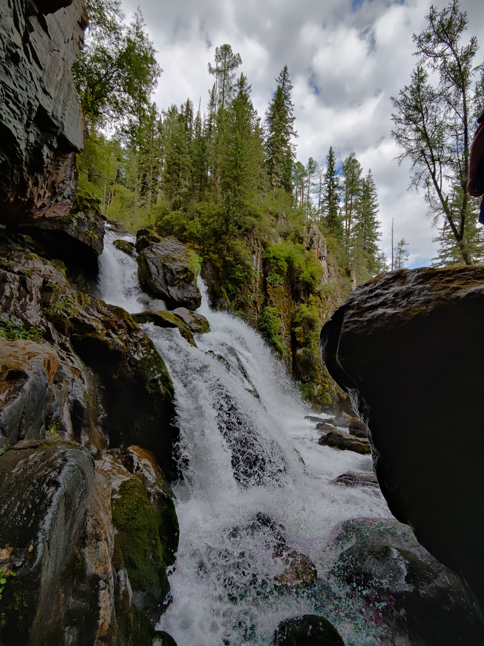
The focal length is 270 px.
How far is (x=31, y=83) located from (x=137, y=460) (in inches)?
276

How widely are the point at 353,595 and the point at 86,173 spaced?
15128 millimetres

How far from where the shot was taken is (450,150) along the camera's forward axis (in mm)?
9781

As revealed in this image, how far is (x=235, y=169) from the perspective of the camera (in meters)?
15.5

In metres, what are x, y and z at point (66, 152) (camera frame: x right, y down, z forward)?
(-4.13, -4.00, 6.31)

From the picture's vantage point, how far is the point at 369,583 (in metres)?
3.33

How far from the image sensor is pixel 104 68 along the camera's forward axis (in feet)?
33.7

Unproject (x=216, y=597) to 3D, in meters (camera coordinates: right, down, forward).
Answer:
(-0.34, 3.59, 3.52)

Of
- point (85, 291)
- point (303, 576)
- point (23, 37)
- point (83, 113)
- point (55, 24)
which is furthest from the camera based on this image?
point (85, 291)

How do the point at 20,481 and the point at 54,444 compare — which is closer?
the point at 20,481

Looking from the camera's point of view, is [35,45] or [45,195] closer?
[35,45]

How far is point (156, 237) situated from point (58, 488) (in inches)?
539

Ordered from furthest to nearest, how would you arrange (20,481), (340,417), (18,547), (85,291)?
(340,417) → (85,291) → (20,481) → (18,547)

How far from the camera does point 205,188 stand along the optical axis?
18.9 metres

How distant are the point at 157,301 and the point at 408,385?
1030 centimetres

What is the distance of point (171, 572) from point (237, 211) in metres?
15.5

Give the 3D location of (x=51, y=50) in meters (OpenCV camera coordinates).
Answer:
(-3.87, -5.55, 5.46)

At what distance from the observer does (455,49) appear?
934 centimetres

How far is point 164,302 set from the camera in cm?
1195

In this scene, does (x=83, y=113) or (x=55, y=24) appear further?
(x=83, y=113)

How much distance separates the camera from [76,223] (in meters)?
8.97

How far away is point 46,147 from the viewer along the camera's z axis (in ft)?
18.5

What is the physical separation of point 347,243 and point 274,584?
25830mm
